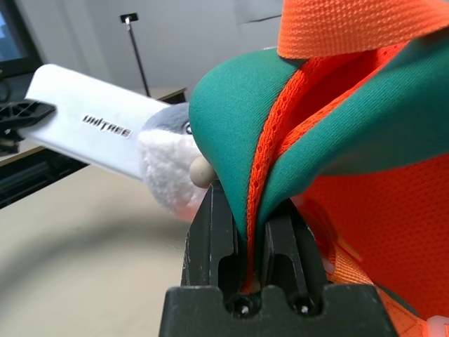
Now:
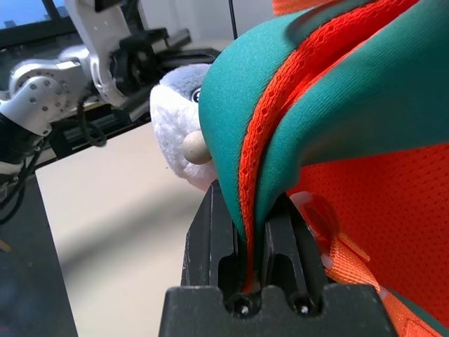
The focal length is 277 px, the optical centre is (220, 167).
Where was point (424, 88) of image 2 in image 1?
on the gripper
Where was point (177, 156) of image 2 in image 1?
moved
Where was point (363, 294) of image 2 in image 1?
on the gripper
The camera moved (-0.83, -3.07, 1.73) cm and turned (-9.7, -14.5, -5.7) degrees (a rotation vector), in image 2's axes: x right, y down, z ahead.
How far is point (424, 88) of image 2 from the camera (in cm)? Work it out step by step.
Same point in image 1: it moves with the camera, so can't triangulate
Depth by eye ~ 7.2 cm
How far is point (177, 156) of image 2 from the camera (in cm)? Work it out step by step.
Same point in image 1: it moved, so can't triangulate
Depth by eye ~ 14.2 cm
